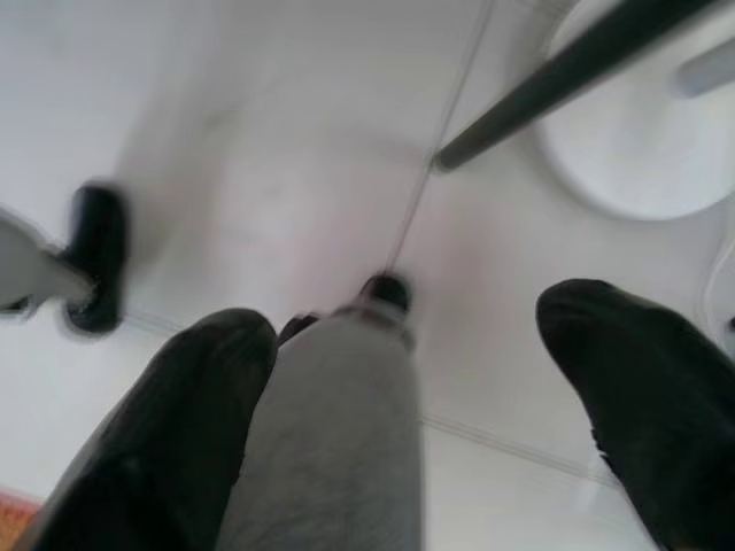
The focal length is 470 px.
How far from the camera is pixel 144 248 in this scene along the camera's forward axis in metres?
0.597

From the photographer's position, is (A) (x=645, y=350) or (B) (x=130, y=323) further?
(B) (x=130, y=323)

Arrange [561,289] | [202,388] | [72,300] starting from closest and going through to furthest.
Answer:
[202,388], [561,289], [72,300]

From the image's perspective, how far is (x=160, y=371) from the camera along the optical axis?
0.069m

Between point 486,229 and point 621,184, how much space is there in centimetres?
16.3

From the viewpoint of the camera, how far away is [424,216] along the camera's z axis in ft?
1.938

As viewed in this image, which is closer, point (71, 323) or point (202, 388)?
point (202, 388)

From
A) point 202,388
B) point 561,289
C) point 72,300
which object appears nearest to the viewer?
point 202,388

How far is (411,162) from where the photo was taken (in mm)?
583

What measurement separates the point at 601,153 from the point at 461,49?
0.694ft

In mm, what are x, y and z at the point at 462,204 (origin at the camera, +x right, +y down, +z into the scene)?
(119, -81, 592)

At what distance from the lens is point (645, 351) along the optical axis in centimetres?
6.9

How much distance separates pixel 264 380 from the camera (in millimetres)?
93

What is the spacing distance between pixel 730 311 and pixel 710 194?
0.526 feet

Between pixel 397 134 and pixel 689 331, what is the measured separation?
0.541m

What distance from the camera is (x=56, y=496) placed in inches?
2.38

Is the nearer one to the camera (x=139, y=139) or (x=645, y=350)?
(x=645, y=350)

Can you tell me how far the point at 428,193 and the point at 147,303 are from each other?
1.273 ft

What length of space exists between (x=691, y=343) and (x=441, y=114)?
0.551m

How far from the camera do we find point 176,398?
0.212ft

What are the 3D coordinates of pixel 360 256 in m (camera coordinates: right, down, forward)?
(-0.011, -0.015, 0.585)

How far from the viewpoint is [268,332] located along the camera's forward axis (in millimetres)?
98

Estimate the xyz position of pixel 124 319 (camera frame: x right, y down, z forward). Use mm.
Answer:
(-316, 67, 599)
